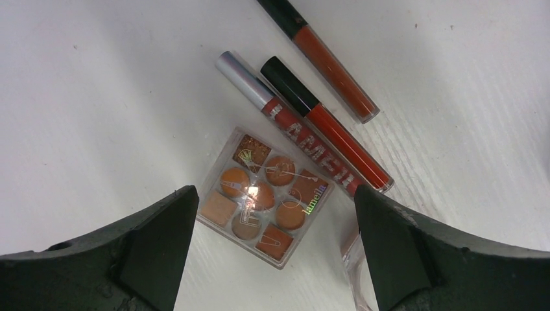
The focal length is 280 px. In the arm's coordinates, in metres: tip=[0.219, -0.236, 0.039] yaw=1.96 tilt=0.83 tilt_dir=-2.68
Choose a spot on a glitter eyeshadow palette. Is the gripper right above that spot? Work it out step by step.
Glitter eyeshadow palette: pixel (264, 192)
Where the gripper would land: (279, 184)
Error right in the image ≈ -0.010 m
Error up in the image ≈ -0.006 m
Image right, in the arm's axes = (cos(yaw), sin(yaw)) = (cos(1.96), sin(1.96)) = (-0.379, 0.925)
Image up, in the arm's axes = (-sin(yaw), cos(yaw)) = (-0.925, -0.379)
Move = error right · image right + error up · image up = -0.010 · (-0.379, 0.925) + (-0.006) · (-0.925, -0.379) = (0.009, -0.007) m
Target = tip + move = (0.219, -0.236) + (0.009, -0.007) = (0.228, -0.243) m
Distance to move = √(0.009² + (-0.007)²) = 0.011 m
Lined up (within 0.02 m)? 0.011 < 0.02, so yes
